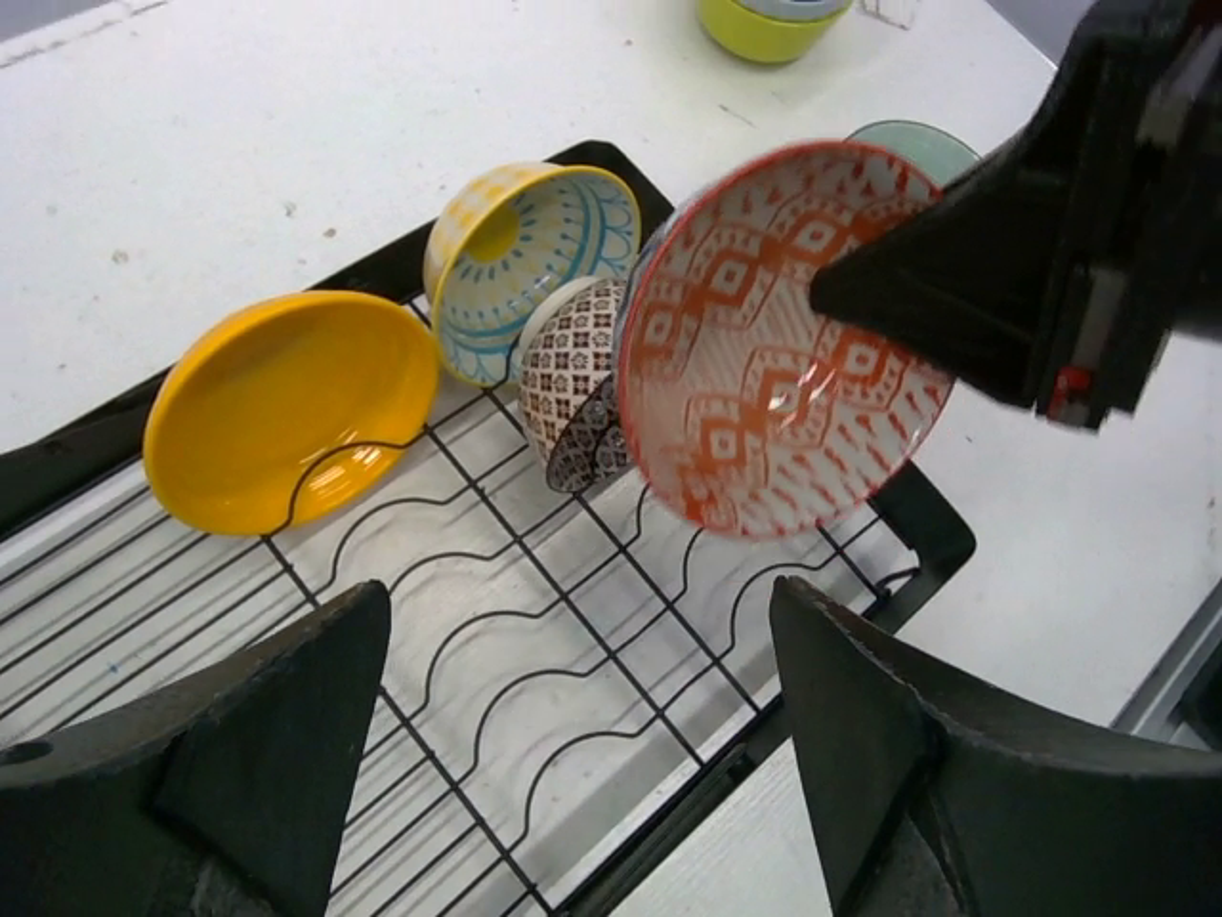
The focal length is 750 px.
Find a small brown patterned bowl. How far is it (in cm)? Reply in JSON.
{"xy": [577, 383], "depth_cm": 29.5}
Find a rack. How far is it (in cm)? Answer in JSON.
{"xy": [480, 709], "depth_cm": 35.2}
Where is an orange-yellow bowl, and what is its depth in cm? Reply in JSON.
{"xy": [289, 405], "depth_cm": 33.0}
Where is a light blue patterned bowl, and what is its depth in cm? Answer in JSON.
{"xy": [537, 258], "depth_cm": 39.8}
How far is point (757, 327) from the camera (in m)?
0.238
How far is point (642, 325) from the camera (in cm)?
21.2
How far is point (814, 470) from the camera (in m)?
0.247
